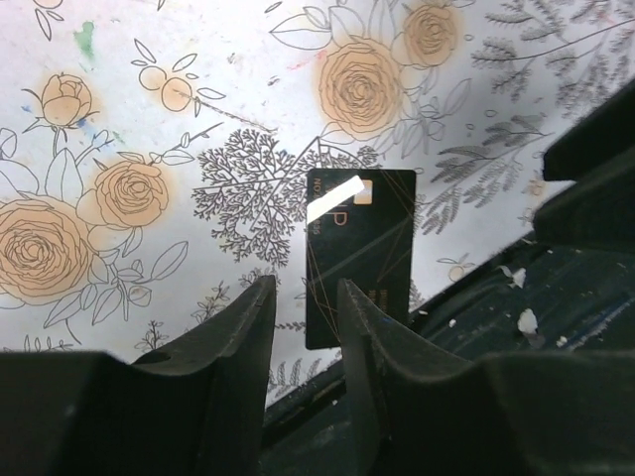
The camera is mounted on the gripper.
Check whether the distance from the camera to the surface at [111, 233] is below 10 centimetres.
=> No.
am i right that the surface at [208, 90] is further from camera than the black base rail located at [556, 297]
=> No.
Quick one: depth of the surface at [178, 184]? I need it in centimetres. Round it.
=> About 16 centimetres from the camera.
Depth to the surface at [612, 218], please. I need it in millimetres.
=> That's 108 millimetres.
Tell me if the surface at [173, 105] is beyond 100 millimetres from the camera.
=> Yes.
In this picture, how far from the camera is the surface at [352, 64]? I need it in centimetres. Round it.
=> 17 centimetres, roughly.
